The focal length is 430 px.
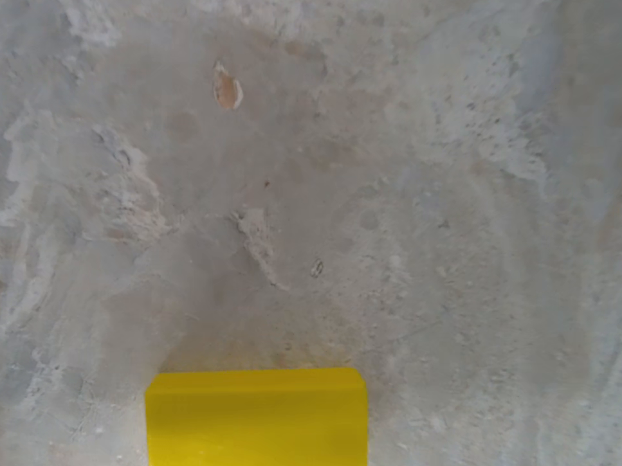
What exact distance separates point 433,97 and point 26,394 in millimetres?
147

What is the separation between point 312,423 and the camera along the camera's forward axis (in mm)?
111

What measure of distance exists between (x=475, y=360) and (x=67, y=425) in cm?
12.6

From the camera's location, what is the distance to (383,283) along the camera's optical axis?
0.132 m

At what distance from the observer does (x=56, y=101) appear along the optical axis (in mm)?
119

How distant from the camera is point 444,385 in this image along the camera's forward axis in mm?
135

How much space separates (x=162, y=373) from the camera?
0.123 metres

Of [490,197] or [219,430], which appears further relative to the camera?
[490,197]

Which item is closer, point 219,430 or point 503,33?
point 219,430

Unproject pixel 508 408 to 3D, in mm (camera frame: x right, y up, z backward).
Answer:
(59, -51, -138)

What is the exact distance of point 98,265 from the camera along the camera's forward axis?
0.122 m

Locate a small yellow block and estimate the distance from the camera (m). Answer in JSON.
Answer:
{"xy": [256, 432], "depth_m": 0.109}

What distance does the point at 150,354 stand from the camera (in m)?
0.124

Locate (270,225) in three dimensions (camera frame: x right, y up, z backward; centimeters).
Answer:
(-1.3, 0.1, -12.7)

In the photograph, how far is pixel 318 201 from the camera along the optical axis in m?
0.129

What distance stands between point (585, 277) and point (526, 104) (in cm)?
5.1

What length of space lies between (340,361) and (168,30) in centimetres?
10.3
